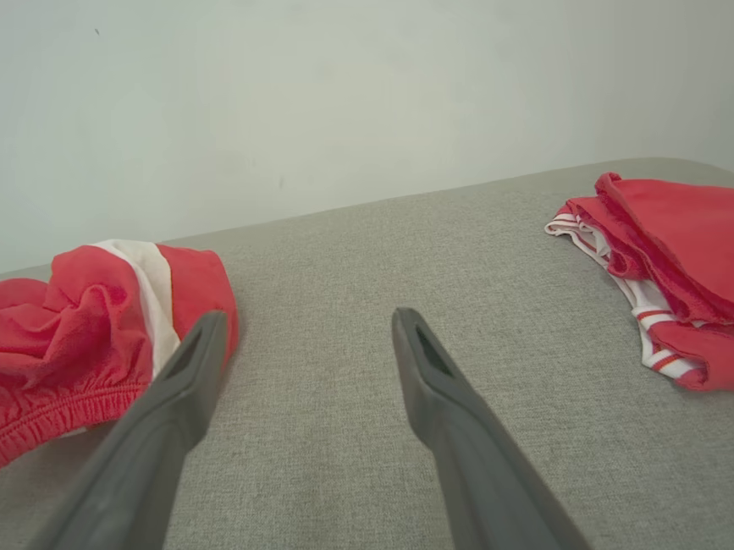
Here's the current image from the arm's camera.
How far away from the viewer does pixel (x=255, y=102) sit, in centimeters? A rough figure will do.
~57 centimeters.

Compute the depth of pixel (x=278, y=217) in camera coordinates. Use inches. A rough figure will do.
~26 inches.

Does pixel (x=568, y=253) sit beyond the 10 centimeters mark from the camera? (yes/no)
Yes.

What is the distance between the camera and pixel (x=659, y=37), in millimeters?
~551 millimeters.

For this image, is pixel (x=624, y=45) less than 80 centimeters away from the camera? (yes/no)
Yes.

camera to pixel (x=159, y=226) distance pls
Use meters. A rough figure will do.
~0.65 meters.

